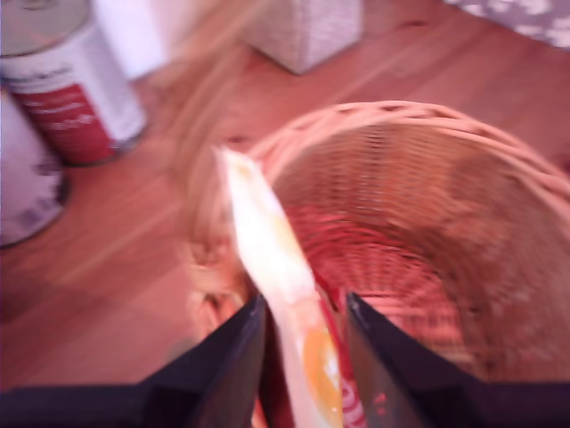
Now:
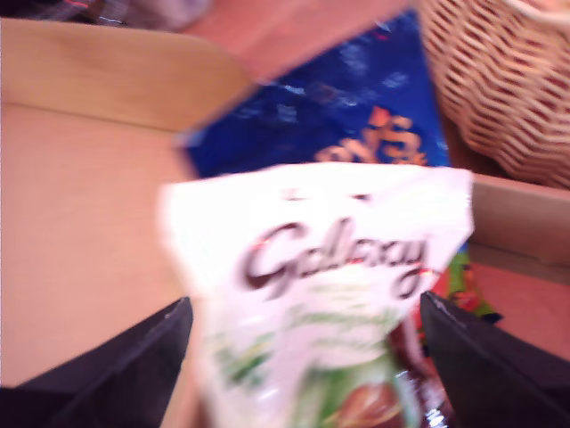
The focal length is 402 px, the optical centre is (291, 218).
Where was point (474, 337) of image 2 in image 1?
on the gripper
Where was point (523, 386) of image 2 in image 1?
on the gripper
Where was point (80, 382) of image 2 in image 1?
on the gripper
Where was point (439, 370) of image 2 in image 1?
on the gripper
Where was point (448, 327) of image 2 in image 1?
on the gripper
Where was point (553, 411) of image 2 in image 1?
on the gripper
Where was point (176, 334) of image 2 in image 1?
on the gripper
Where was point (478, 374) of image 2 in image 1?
on the gripper
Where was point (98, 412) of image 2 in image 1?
on the gripper
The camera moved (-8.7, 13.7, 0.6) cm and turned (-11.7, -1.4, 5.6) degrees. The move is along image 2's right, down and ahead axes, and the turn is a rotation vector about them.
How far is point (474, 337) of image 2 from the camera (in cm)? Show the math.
Match in image 1: it moves with the camera, so can't triangulate
Depth ≈ 9.9 cm
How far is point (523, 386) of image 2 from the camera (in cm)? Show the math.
Match in image 1: it moves with the camera, so can't triangulate
Depth ≈ 8.2 cm
